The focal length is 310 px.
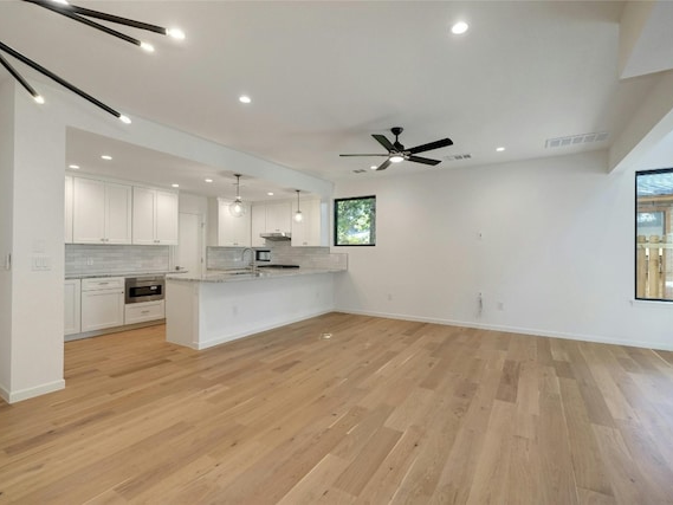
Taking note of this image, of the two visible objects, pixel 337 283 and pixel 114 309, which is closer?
pixel 114 309

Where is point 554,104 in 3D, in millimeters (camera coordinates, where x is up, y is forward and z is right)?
(1521, 3112, 2246)

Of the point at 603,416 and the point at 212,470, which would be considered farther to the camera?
the point at 603,416

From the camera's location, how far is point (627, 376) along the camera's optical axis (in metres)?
3.22

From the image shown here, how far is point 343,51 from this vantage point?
2378 mm

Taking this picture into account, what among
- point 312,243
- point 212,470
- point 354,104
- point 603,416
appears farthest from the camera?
point 312,243

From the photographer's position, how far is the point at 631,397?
9.04 feet

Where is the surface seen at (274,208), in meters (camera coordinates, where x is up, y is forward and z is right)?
(1.02, 7.36, -1.42)

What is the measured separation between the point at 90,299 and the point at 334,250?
14.3ft

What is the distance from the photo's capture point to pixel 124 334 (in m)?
5.18

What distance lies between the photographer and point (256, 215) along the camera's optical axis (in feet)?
25.1

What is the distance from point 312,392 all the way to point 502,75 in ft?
10.8

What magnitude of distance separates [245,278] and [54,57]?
290cm

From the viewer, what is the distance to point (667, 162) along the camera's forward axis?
406 cm

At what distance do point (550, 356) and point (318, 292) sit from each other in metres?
4.14

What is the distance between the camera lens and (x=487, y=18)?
199cm

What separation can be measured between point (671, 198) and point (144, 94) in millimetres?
6655

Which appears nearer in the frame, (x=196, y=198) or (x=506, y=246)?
(x=506, y=246)

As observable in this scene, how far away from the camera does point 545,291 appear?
4864 mm

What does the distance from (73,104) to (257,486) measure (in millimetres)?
3709

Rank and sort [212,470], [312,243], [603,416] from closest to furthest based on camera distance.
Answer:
[212,470] → [603,416] → [312,243]

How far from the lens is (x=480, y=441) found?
2163mm

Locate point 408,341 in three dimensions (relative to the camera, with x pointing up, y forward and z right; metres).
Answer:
(-1.32, 4.61, 1.09)
